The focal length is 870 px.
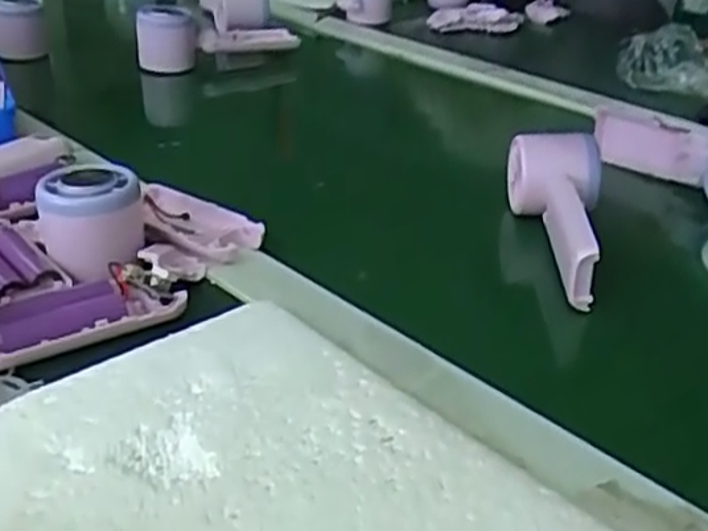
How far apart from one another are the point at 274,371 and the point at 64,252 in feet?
0.613

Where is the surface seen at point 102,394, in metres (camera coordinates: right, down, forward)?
(-0.113, 0.058, 0.398)

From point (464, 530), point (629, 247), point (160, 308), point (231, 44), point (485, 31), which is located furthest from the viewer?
point (485, 31)

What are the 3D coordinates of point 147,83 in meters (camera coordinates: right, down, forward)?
(-0.205, -0.180, 0.874)

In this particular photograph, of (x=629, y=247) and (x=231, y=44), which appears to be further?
(x=231, y=44)

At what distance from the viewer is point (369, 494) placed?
1.118 ft

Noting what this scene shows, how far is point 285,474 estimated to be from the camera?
1.160 feet

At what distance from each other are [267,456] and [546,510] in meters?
0.114

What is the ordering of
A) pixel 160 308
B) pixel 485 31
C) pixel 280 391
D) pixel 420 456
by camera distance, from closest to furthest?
pixel 420 456 → pixel 280 391 → pixel 160 308 → pixel 485 31

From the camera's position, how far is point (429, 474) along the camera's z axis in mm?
350

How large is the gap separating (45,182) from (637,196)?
431 mm

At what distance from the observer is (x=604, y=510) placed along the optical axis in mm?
356

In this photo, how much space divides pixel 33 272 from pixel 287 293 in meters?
0.136

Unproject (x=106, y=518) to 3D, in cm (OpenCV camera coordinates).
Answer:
(-9.3, 9.5, 33.1)

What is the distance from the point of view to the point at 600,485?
36.4 cm

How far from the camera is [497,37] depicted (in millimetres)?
1050

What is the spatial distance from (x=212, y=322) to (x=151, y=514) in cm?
13.2

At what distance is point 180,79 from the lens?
0.886m

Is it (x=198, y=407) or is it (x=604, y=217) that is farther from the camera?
(x=604, y=217)

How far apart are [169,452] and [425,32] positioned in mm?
787

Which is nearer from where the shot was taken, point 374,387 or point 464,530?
point 464,530

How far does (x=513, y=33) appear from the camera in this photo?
41.15 inches

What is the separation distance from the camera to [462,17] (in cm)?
101.2
